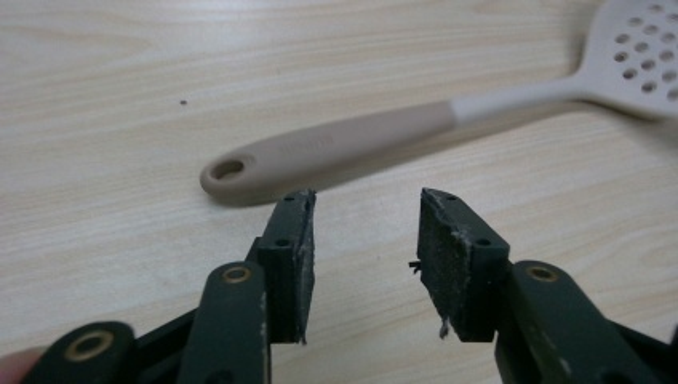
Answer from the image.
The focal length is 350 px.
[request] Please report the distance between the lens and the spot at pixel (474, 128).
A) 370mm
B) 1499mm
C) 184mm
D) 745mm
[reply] C
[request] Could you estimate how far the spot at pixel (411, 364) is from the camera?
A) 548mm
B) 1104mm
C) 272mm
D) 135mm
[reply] D
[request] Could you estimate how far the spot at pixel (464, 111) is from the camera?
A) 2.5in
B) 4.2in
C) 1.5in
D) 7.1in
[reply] D
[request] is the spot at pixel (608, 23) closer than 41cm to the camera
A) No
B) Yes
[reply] B
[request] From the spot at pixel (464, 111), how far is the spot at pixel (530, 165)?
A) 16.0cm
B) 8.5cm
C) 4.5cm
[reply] C
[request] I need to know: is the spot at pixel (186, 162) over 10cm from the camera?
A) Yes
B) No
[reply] A
